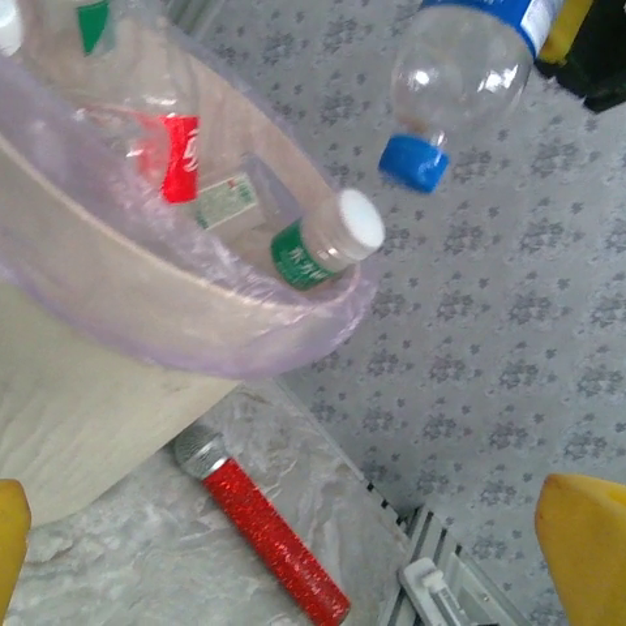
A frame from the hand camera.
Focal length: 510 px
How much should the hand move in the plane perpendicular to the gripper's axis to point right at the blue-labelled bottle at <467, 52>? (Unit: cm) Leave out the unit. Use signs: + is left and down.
(-8.3, -7.9)
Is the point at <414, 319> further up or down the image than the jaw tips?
up
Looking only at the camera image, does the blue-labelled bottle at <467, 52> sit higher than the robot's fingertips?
yes
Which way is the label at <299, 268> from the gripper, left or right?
right
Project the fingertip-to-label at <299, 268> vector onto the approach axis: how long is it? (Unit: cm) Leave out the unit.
21.8
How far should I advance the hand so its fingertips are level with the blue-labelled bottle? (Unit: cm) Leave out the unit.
18.6
